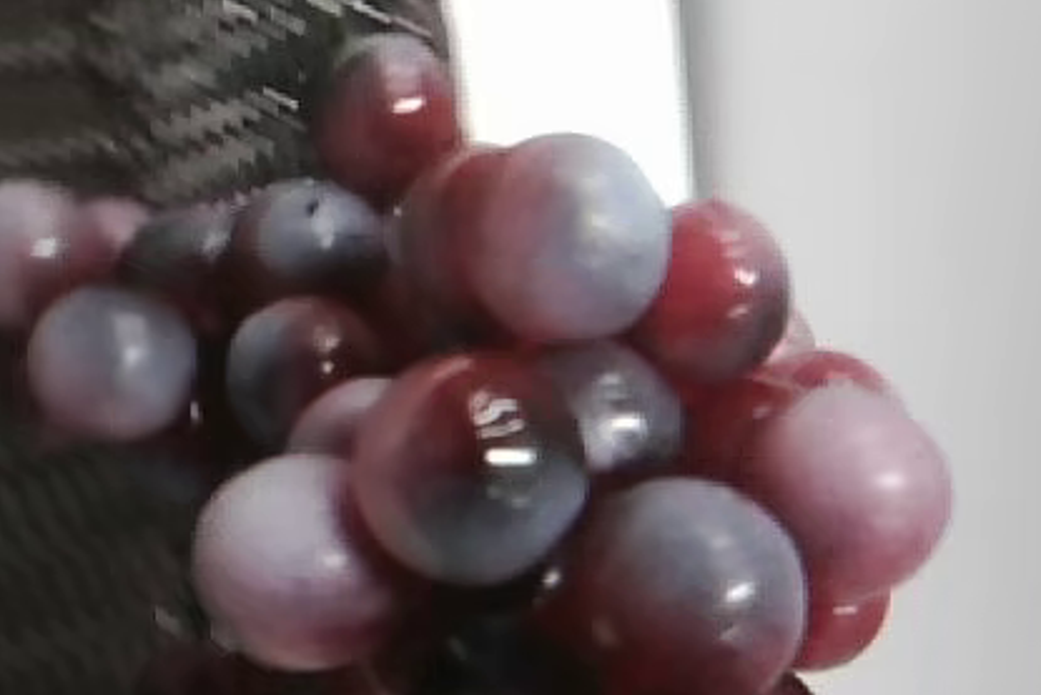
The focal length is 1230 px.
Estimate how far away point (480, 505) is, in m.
0.095
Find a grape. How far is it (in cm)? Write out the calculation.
Position in the image: (573, 237)
Edges: (547, 343), (598, 139)
Size in pixels = √((598 − 547)² + (343 − 139)²) = 210 px
Real size ≈ 1.9 cm
Distance = focal length × real size / size in pixels = 1230 × 1.9 / 210 = 11.1 cm
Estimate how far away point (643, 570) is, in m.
0.097
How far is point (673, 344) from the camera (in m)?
0.117
